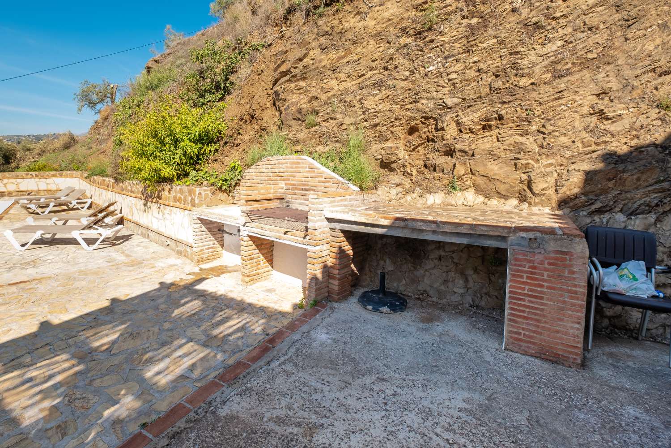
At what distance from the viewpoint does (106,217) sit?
10.3m

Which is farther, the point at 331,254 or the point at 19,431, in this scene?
the point at 331,254

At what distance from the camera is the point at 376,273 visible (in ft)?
18.1

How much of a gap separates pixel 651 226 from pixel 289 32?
1046 cm

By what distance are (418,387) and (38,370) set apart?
167 inches

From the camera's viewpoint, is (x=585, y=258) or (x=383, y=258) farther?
(x=383, y=258)

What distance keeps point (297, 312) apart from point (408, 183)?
131 inches

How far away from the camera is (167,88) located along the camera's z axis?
13.6 m

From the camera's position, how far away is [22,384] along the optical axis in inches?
122

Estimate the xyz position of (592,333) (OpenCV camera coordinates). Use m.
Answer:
(3.03, 1.30, 3.42)

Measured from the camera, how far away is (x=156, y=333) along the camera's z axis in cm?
408

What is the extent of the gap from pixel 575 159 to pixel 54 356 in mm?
7642

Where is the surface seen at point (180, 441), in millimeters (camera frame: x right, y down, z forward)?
(-1270, 1782, 2383)

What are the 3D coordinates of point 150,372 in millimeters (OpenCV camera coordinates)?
(-2104, 1688, 3289)

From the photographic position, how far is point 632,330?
378 cm

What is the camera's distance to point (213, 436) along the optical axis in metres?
2.41

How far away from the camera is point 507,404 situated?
8.70ft

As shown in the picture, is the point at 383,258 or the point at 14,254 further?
the point at 14,254

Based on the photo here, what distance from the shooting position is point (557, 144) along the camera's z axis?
4625 mm

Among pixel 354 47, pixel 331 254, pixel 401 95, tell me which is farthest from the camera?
pixel 354 47

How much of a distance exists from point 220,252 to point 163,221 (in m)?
2.29

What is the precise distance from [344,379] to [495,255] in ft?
9.77

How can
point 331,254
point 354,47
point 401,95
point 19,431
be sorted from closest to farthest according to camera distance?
point 19,431 → point 331,254 → point 401,95 → point 354,47
